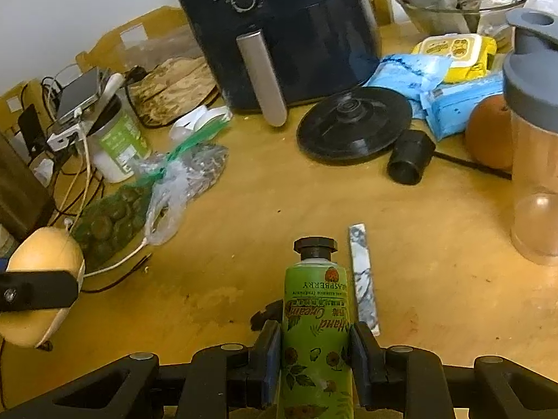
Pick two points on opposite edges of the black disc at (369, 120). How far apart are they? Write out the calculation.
Actual span ≈ 15.0 cm
Endpoints: (298, 143), (411, 108)
Span in pixels = sqrt((411 - 298)^2 + (143 - 108)^2) = 118 px
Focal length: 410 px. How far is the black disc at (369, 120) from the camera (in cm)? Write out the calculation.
Distance = focal length * actual span / span in pixels = 410 * 15.0 / 118 = 52.1 cm
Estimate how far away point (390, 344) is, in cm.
32.8
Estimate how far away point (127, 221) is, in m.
0.51
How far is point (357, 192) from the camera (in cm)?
45.1
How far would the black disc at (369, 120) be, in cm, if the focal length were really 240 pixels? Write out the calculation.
Distance = focal length * actual span / span in pixels = 240 * 15.0 / 118 = 30.5 cm
